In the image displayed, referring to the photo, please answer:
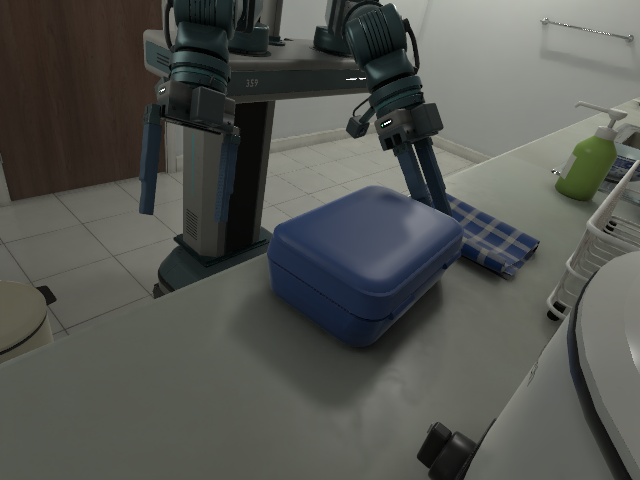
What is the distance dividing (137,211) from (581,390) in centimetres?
217.7

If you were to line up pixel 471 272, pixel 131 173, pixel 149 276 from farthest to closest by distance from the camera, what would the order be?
pixel 131 173, pixel 149 276, pixel 471 272

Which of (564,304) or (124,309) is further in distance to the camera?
(124,309)

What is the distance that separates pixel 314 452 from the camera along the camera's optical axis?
0.285 meters

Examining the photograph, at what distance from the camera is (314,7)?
268.3 centimetres

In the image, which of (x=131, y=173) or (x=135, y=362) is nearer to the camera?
(x=135, y=362)

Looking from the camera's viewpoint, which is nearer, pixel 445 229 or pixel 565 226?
pixel 445 229

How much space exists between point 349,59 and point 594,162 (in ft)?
2.057

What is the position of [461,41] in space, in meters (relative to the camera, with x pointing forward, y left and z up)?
(3.497, -1.213, 1.701)

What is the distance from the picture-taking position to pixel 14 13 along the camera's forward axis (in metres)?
1.601

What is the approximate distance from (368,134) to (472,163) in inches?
38.77

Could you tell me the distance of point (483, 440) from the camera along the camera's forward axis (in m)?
0.215

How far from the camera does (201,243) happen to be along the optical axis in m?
1.359

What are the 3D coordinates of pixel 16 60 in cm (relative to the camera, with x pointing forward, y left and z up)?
(167.6, 124.6, 73.7)

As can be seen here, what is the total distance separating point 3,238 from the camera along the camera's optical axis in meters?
1.697

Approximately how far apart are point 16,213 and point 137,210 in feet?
1.650

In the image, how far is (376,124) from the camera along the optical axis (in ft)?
1.682

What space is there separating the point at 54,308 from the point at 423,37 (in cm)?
360.1

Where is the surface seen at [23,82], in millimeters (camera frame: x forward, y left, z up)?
(1728, 1256, 667)

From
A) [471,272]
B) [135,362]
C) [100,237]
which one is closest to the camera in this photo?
[135,362]

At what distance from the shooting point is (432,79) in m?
3.761

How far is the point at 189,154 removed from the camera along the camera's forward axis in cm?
124.2

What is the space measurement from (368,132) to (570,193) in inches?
125.23
